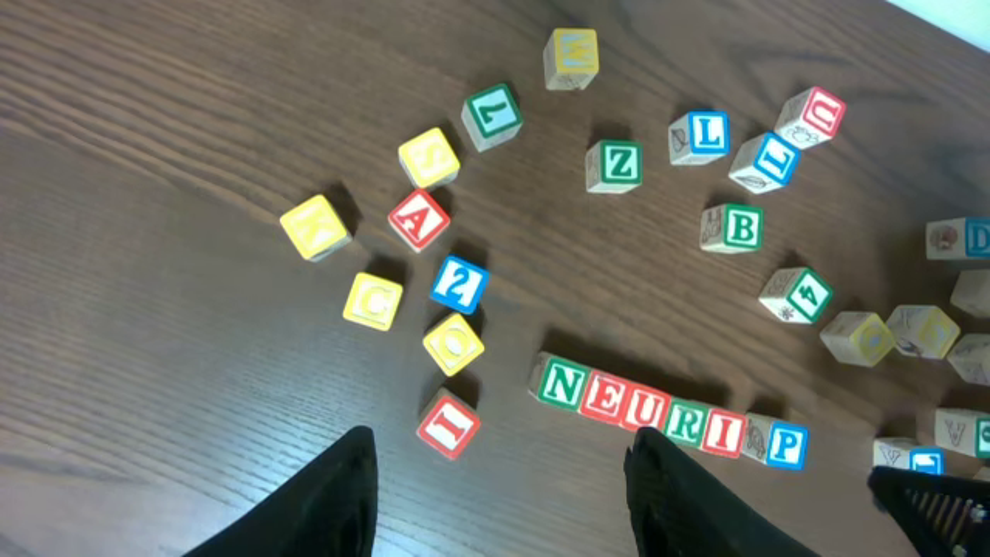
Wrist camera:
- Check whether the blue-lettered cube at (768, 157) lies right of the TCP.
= Yep
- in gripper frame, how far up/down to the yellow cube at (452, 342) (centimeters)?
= 10.4 down
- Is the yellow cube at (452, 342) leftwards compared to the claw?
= Yep
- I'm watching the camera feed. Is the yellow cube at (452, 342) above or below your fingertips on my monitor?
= Above
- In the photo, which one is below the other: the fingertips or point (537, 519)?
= Point (537, 519)
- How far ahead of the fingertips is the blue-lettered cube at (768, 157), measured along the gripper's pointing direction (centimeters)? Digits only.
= 29.0
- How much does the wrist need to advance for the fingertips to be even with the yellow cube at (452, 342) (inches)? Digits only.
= 7.8
